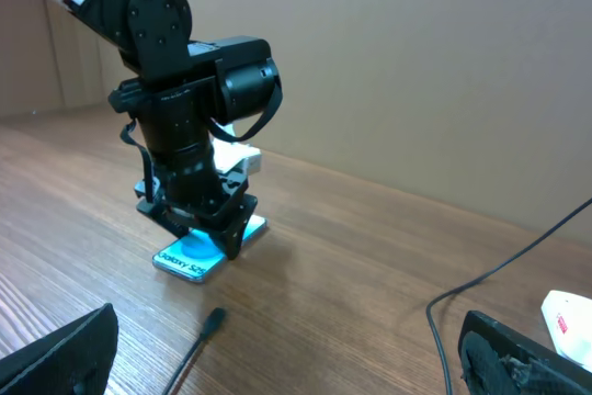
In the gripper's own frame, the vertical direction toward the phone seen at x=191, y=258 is down.
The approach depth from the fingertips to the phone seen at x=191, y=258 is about 10 in.
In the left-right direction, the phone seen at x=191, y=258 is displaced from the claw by 4 in to the left.
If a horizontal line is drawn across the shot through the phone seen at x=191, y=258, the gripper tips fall below it.
